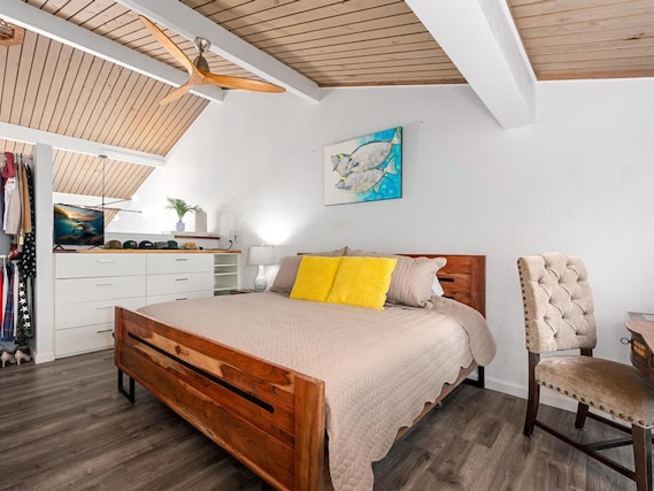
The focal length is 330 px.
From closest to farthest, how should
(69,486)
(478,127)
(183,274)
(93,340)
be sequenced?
(69,486) < (478,127) < (93,340) < (183,274)

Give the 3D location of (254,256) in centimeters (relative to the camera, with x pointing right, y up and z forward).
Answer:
(-87, -14, 397)

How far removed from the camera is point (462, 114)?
2.74 m

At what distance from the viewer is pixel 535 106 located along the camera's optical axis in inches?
93.5

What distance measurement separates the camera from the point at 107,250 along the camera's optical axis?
11.5ft

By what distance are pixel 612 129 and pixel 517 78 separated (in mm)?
803

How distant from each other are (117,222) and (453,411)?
706 centimetres

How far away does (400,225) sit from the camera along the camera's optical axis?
3.08 meters

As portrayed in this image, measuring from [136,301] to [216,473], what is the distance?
2.67 metres

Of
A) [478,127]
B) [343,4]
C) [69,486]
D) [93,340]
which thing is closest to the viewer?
[69,486]

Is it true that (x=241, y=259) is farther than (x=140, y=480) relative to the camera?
Yes

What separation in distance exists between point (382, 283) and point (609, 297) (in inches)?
57.9

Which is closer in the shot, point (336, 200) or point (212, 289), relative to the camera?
point (336, 200)

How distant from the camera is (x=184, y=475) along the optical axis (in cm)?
155

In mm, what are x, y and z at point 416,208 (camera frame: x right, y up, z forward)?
(812, 334, 2982)

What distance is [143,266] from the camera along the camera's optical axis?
3703 mm

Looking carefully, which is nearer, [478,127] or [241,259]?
[478,127]

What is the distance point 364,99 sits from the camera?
11.0 ft

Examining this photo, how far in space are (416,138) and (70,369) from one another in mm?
3647

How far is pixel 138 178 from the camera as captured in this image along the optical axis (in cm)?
619

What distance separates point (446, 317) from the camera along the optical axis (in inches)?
86.4

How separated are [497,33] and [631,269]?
1.71 m

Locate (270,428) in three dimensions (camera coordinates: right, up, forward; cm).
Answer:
(-21, -70, 126)
